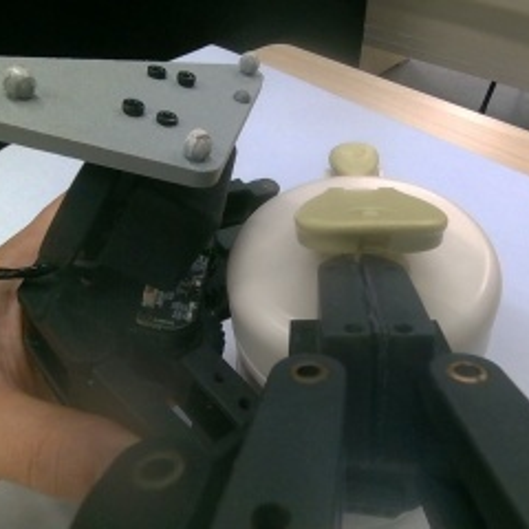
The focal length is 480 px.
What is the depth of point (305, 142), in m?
0.39
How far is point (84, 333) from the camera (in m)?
0.11
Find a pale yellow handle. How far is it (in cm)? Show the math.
Pixel: (373, 219)
Opposite edges: (296, 221), (446, 221)
Span in the image = 446 − 296 = 150 px
Real span ≈ 3.0 cm
Distance = focal length × real span / span in the image = 480 × 3.0 / 150 = 9.6 cm
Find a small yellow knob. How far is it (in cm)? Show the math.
Pixel: (353, 157)
Opposite edges: (329, 158), (378, 158)
Span in the image = 378 − 329 = 49 px
Real span ≈ 1.8 cm
Distance = focal length × real span / span in the image = 480 × 1.8 / 49 = 17.6 cm
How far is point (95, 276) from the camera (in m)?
0.12
